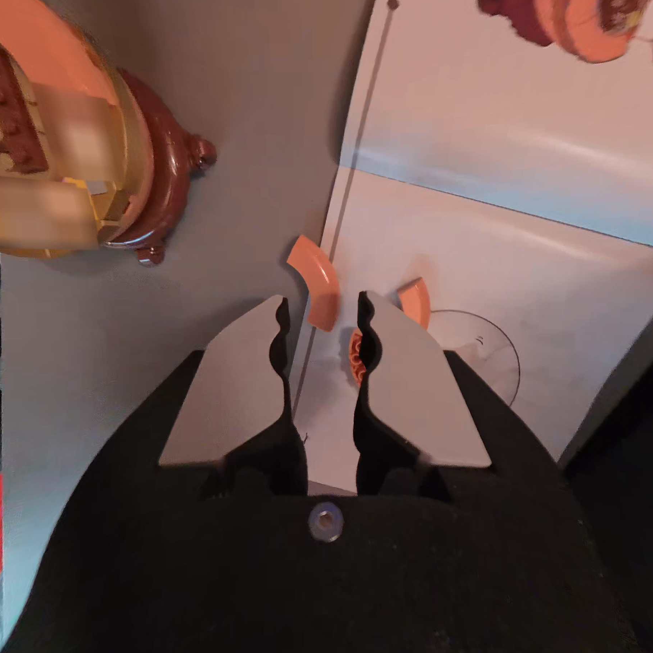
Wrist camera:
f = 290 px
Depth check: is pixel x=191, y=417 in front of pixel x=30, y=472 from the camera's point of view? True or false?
True

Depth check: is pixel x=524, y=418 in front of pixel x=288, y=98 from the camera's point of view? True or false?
False

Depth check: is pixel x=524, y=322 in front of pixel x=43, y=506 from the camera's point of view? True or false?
True

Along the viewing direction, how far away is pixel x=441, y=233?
6.0 in

